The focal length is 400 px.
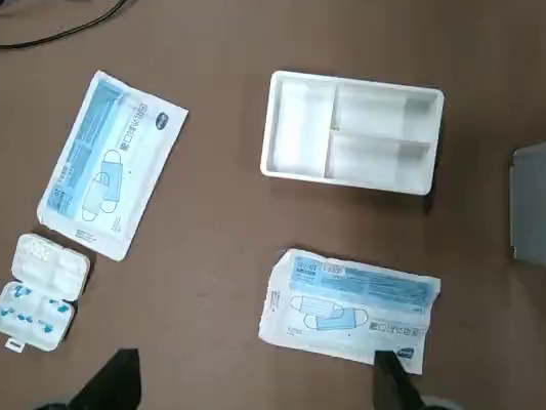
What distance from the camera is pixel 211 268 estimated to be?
1.925 ft

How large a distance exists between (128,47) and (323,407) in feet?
1.988

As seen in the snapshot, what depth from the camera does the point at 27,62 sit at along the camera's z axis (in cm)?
60.5

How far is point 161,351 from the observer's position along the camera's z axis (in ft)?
1.937

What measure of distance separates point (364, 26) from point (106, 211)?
0.460 metres

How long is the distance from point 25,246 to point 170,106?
0.299 meters

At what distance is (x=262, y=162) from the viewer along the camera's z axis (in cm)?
55.2

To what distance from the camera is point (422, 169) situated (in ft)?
1.855

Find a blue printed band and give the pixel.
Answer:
(361, 282)

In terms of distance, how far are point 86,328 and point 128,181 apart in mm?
233

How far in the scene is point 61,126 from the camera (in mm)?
601

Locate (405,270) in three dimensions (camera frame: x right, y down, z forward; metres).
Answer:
(0.193, 0.095, 0.571)

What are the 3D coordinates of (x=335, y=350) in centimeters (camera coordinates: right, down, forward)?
(9.1, 21.1, 56.5)

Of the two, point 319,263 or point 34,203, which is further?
point 34,203

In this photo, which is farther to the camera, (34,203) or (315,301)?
(34,203)

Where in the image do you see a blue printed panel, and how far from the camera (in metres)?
(113,166), 0.585 metres

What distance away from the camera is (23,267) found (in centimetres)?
59.0

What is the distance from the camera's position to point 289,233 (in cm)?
58.1
